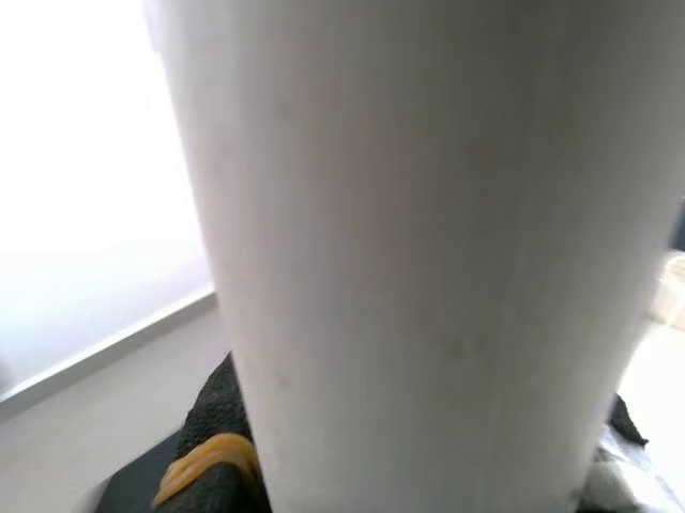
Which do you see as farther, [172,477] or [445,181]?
[172,477]

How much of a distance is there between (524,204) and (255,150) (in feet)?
0.087

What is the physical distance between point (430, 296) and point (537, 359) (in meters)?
0.016

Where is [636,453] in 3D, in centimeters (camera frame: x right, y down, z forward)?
(4.4, 3.0, 6.5)

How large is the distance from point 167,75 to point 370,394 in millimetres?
43

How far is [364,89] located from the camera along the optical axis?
38 mm

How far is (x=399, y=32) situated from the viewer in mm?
36

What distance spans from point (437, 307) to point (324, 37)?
28 mm

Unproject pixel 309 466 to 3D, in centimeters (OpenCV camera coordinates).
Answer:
(-0.5, 2.9, 6.1)

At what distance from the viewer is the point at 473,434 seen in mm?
54

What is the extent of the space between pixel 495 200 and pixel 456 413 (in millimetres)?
27

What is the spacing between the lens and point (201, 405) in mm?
71

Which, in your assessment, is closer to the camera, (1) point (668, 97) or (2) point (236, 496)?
(1) point (668, 97)

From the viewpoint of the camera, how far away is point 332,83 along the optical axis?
0.124 ft

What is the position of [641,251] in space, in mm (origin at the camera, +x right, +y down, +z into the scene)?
(33, -1, 48)

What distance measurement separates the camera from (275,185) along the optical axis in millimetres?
43

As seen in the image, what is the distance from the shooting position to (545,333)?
48 mm

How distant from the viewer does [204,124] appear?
0.147ft

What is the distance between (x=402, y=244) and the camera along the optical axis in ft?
0.140

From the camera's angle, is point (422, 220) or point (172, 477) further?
point (172, 477)
